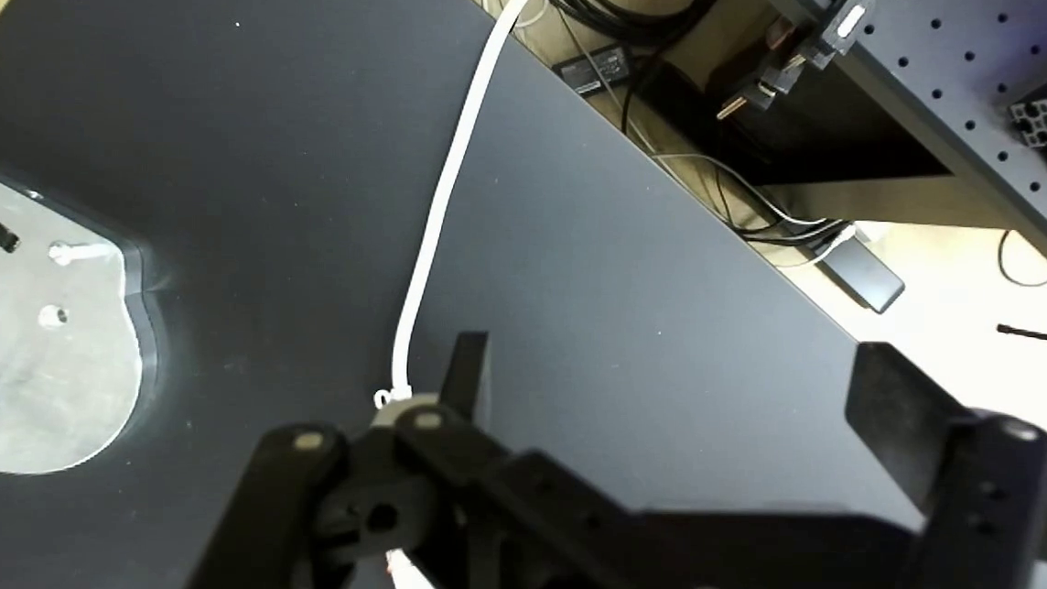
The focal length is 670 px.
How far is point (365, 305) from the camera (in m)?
0.43
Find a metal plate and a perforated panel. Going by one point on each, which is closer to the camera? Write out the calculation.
Metal plate: pixel (49, 346), depth ~ 41.1 cm
Perforated panel: pixel (1009, 33), depth ~ 49.0 cm
Comparison: 41.1 < 49.0
Answer: metal plate
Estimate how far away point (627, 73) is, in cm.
115.5
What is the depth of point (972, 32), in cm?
49.0
